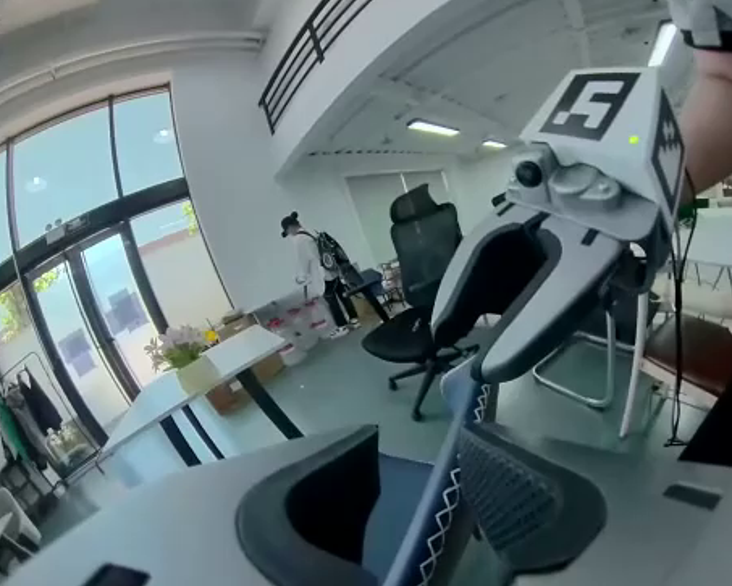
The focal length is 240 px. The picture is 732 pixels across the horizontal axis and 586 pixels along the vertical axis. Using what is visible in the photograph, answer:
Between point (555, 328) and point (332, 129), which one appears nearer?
point (555, 328)

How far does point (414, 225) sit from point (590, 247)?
4.510 ft

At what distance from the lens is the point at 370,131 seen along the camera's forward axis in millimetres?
3508

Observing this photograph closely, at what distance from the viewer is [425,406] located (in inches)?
50.21

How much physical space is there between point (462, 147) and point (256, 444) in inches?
249.45

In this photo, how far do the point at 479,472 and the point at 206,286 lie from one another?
12.584 ft

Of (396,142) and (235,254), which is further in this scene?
(396,142)

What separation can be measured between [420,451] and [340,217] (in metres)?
3.82

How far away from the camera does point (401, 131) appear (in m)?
3.71

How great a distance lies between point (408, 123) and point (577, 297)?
11.856ft

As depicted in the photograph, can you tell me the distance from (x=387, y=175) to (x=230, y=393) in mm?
4618

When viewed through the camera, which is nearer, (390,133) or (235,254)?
(235,254)

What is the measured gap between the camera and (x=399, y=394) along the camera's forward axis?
1.48m

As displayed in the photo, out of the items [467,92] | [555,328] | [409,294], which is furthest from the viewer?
[467,92]

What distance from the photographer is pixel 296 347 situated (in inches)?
112.71

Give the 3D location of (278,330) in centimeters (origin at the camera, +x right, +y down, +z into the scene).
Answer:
(-105.8, 43.4, 291.6)

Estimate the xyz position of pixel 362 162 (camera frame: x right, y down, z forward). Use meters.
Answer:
(-0.129, -2.498, 4.431)

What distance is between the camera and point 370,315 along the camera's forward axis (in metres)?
3.36

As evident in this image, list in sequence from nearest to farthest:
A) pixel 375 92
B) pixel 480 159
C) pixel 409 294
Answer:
pixel 409 294 < pixel 375 92 < pixel 480 159

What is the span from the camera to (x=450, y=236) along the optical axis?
47.51 inches

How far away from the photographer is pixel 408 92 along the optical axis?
2.40 meters

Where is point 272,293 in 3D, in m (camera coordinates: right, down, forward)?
(-1.319, -0.009, 3.425)

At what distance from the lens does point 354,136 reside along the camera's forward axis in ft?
11.72
